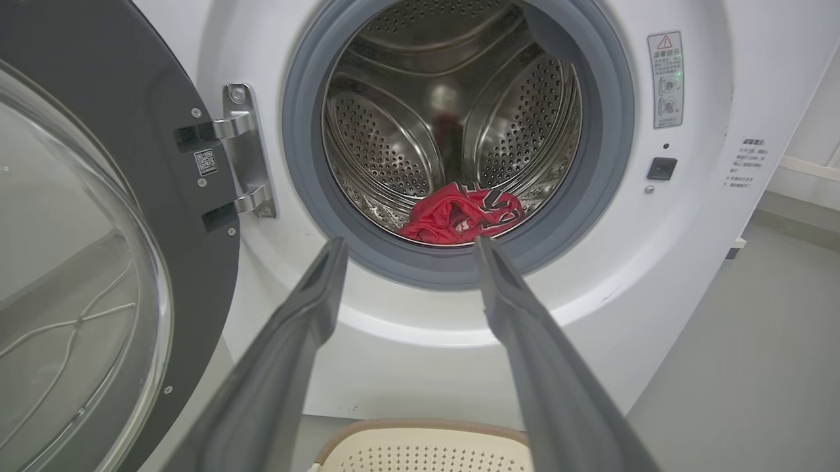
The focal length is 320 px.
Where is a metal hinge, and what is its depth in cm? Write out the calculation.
Location: (237, 126)
Opposite edges: (226, 84), (253, 213)
Size in pixels = √((253 − 226)² + (213 − 84)²) = 132 px
True size ≈ 12.6 cm
Distance = focal length × true size / size in pixels = 320 × 12.6 / 132 = 30.5 cm
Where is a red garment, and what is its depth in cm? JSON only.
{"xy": [464, 212], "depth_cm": 46.8}
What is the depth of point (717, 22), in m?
0.240
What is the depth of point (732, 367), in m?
0.655
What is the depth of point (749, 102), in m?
0.260
